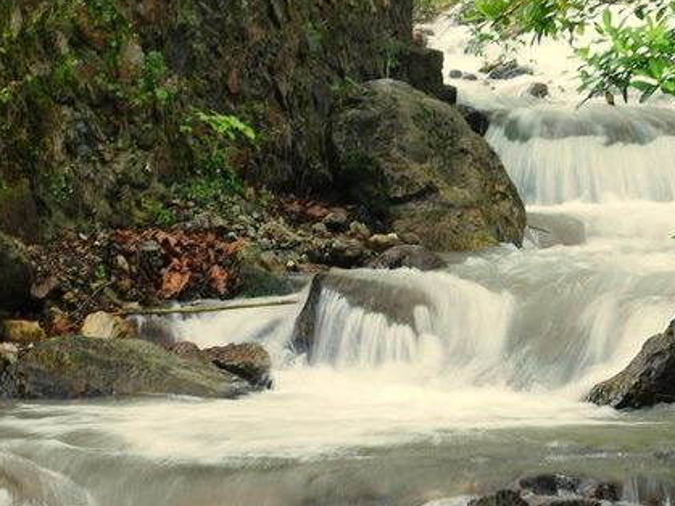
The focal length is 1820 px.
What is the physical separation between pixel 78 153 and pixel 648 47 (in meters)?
7.96

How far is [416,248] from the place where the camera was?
1500 cm

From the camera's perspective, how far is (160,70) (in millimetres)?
15056

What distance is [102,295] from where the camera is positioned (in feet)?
43.8

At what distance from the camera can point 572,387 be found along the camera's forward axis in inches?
466

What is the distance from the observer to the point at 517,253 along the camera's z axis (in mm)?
15607

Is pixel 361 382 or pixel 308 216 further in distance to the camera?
pixel 308 216

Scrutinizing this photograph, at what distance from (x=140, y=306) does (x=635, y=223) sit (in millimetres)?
5836

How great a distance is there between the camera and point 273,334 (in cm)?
1304

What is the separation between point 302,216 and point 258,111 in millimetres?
1055

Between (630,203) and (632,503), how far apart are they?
35.4 feet

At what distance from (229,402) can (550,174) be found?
343 inches

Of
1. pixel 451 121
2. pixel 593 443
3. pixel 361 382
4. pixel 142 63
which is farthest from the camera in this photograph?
pixel 451 121

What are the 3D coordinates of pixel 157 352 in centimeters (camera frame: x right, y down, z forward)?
(-117, 64, 1184)

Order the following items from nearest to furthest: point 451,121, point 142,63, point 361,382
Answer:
point 361,382, point 142,63, point 451,121

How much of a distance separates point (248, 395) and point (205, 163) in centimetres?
429

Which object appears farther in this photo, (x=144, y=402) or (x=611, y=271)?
(x=611, y=271)

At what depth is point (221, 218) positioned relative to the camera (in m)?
15.1

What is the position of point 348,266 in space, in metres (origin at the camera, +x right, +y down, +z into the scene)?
(0.09, 0.11, 15.09)

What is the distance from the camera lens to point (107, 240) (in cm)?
1397

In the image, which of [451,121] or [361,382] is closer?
[361,382]

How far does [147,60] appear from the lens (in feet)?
49.3

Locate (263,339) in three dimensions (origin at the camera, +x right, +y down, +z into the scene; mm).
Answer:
(-526, 613, 12995)
